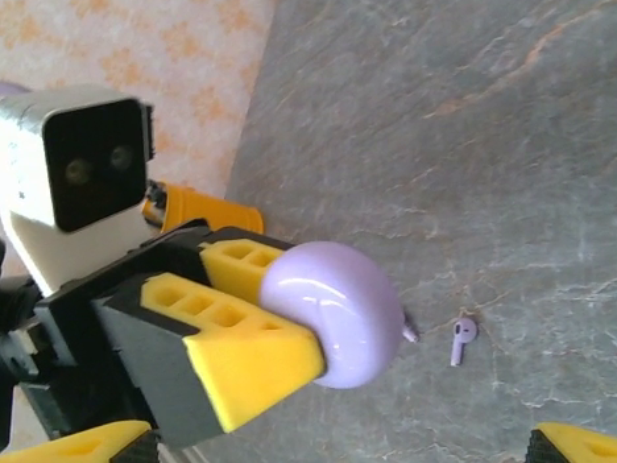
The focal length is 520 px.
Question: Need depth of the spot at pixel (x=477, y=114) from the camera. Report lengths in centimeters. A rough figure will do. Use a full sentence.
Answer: The camera sees the spot at pixel (x=477, y=114) at a depth of 37 cm.

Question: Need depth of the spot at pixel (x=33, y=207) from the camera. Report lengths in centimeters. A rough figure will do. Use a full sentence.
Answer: The camera sees the spot at pixel (x=33, y=207) at a depth of 17 cm.

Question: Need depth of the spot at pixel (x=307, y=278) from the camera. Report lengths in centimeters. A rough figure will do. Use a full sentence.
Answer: The camera sees the spot at pixel (x=307, y=278) at a depth of 15 cm.

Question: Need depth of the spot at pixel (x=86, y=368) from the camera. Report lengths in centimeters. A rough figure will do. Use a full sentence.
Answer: The camera sees the spot at pixel (x=86, y=368) at a depth of 18 cm.

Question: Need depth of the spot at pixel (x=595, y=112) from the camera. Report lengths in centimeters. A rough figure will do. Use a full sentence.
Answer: The camera sees the spot at pixel (x=595, y=112) at a depth of 30 cm.

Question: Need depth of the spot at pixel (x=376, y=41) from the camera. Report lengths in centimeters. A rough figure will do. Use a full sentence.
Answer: The camera sees the spot at pixel (x=376, y=41) at a depth of 51 cm.

